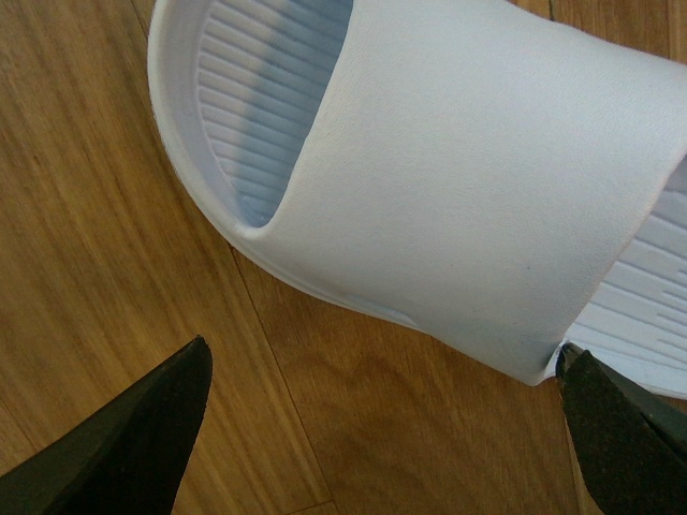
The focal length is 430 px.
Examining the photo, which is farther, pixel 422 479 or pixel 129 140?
pixel 422 479

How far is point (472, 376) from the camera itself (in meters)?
0.178

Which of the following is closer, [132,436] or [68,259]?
[132,436]

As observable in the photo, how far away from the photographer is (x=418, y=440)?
18.6cm

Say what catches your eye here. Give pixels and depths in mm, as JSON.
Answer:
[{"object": "strap", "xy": [462, 182], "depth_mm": 88}]

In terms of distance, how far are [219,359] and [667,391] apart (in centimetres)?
16.9

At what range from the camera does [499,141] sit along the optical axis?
8.5 cm

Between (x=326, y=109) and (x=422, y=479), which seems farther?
(x=422, y=479)

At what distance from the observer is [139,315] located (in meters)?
0.162

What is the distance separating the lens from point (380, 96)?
85mm

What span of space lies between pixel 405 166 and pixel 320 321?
0.093 meters

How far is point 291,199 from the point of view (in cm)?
9.4

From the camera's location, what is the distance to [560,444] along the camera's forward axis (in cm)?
19.0

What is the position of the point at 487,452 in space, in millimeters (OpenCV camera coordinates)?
(64, 84, 189)

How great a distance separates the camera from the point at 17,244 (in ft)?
0.496

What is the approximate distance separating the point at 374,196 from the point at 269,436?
0.132 meters

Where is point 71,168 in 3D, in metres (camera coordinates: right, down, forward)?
(-0.093, -0.032, 0.145)

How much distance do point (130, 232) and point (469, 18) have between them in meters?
0.127
